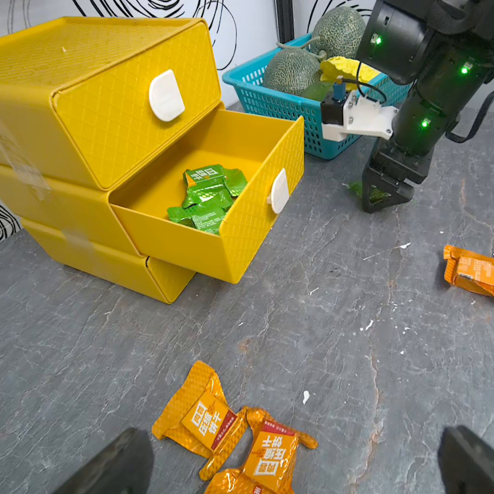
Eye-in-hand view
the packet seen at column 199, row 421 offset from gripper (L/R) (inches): 3.2 to the left
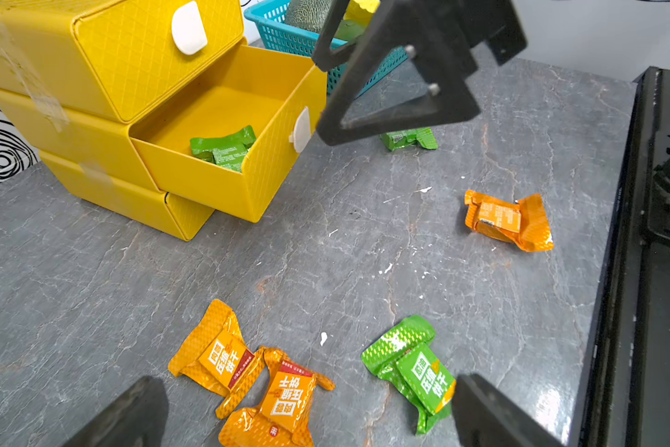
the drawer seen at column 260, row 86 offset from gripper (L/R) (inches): 2.4 to the left
